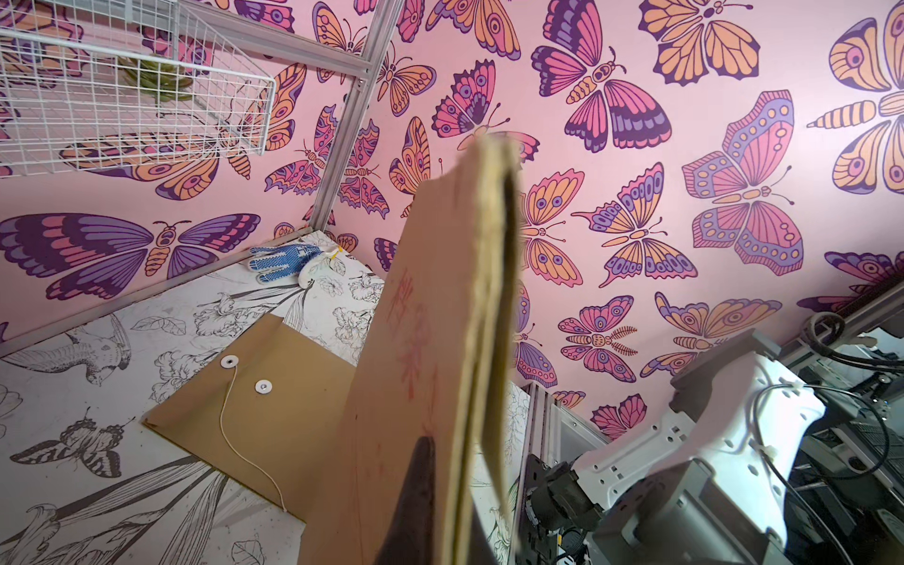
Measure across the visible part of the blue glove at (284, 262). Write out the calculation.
Real size: about 12.1 cm
Opposite edges: (249, 266), (307, 261)
Apparent size = sqrt((307 - 249)^2 + (266 - 261)^2) = 58 px
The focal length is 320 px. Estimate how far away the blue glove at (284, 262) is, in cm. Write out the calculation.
Depth = focal length * real size / apparent size = 320 * 12.1 / 58 = 66.8 cm
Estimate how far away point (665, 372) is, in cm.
72.2
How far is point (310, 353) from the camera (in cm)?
58.8
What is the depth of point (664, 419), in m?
0.42
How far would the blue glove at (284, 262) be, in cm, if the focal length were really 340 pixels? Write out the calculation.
Depth = focal length * real size / apparent size = 340 * 12.1 / 58 = 70.9 cm
